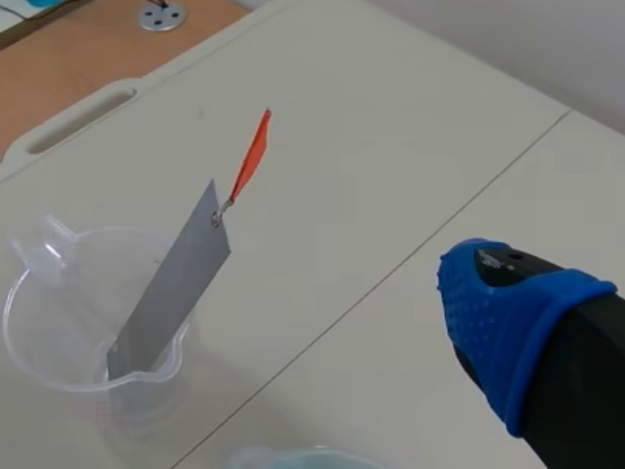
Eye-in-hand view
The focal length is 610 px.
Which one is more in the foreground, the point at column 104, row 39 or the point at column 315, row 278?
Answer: That would be the point at column 315, row 278.
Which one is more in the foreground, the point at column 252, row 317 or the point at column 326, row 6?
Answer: That would be the point at column 252, row 317.
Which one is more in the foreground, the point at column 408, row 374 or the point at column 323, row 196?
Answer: That would be the point at column 408, row 374.
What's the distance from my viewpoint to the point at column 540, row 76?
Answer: Depth: 65.5 cm.
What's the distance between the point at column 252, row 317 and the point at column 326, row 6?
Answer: Approximately 32.3 cm.
